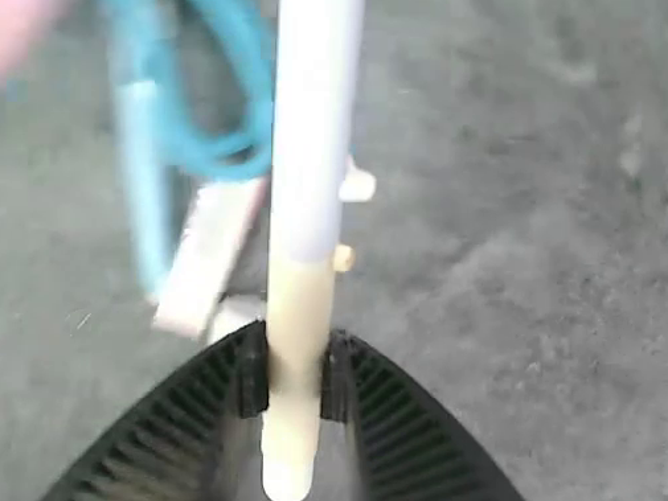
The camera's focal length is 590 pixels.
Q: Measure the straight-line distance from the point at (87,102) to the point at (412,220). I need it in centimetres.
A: Somewhere around 10.8cm.
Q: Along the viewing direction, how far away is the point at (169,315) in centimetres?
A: The depth is 19.5cm.
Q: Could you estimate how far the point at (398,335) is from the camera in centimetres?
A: Looks like 21.2cm.
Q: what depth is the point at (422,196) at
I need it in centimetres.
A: It's about 19.5cm away.
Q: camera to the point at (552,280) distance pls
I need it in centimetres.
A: Maybe 20.5cm.
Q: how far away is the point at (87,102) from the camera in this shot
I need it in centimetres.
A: Maybe 18.4cm.
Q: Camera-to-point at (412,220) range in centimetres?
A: It's roughly 19.8cm from the lens.
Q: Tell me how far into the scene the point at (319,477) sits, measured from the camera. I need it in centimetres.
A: The camera is 23.1cm from the point at (319,477).
